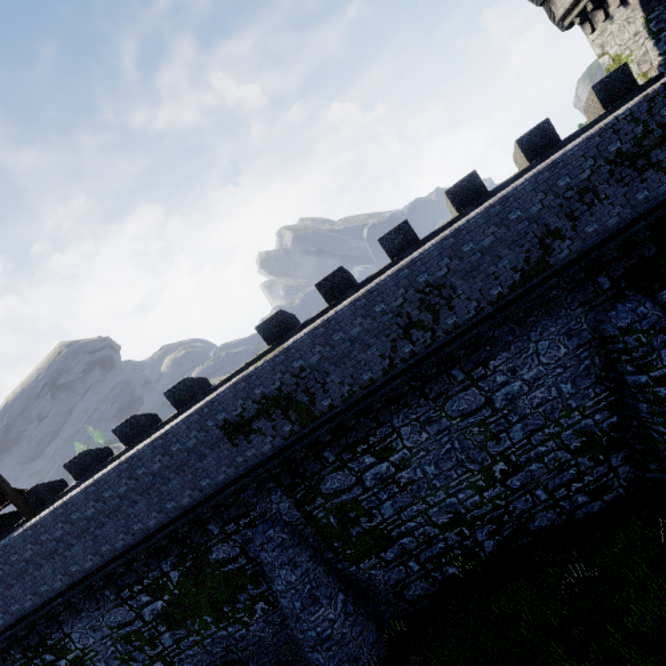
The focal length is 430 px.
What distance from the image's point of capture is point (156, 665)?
55.1 ft

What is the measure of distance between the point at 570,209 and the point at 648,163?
7.28 feet

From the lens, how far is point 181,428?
45.7 ft

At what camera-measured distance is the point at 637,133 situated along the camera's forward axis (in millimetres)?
10532

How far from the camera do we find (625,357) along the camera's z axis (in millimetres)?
11613

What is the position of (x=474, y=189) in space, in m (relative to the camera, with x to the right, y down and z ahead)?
(5.24, -5.24, 15.27)

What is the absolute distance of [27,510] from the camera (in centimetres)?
1983

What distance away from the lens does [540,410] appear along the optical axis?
12.9 m

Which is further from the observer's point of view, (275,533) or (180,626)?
(180,626)

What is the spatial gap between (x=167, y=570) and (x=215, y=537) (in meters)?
2.35

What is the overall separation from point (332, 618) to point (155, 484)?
23.8ft

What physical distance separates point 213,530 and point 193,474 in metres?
2.51

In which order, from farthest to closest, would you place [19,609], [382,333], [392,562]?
[19,609] > [392,562] > [382,333]

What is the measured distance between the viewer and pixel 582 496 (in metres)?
13.3

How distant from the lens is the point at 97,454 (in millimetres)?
20031

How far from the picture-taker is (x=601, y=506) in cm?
1334

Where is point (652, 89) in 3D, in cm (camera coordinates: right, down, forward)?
(819, -622, 1032)

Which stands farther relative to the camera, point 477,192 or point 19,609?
point 19,609

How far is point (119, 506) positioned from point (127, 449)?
178 inches

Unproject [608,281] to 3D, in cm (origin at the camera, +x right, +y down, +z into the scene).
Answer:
(805, -149, 1185)

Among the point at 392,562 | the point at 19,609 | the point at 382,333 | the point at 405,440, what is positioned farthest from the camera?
the point at 19,609

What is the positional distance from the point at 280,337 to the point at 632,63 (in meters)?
16.6
